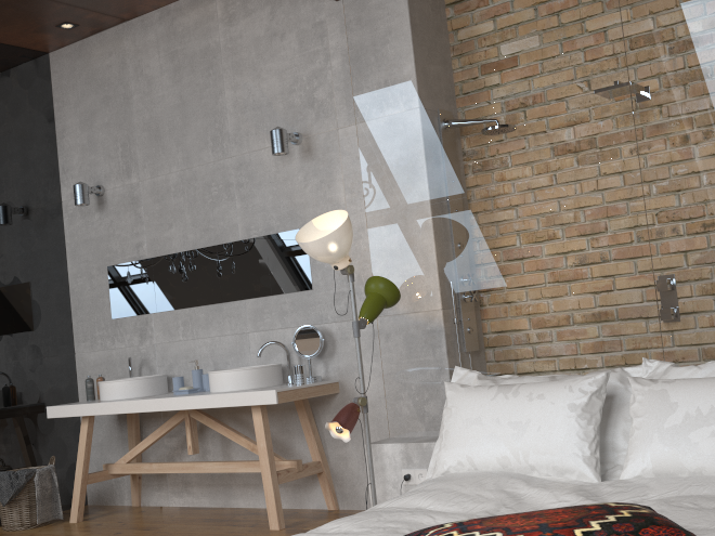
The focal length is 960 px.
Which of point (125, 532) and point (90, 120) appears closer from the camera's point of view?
point (125, 532)

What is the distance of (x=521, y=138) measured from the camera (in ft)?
14.0

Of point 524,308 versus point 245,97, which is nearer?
point 524,308

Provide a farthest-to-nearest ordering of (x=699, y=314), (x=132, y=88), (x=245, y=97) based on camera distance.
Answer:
(x=132, y=88) → (x=245, y=97) → (x=699, y=314)

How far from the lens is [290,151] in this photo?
5.89m

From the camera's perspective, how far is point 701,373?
11.4 ft

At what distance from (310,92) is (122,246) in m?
1.92

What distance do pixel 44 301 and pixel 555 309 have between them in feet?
13.7

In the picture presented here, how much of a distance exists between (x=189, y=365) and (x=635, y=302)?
3.38 m

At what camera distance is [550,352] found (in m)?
4.19

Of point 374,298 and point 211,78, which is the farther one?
point 211,78

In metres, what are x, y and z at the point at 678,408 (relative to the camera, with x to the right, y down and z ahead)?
(1.11, 0.49, 3.29)

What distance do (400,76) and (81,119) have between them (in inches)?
129

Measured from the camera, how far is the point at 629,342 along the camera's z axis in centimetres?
398

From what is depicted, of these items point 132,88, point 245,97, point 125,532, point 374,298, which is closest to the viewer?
point 374,298

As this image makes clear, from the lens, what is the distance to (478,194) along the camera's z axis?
14.4 ft

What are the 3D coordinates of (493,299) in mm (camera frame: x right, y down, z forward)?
(619, 143, 4356)

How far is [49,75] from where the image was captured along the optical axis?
286 inches

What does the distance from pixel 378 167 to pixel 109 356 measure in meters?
3.07

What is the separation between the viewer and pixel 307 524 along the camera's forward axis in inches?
210

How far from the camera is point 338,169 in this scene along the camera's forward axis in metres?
5.67

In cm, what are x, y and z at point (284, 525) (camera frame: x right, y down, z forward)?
(-40, 142, 529)

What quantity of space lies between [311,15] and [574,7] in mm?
2102
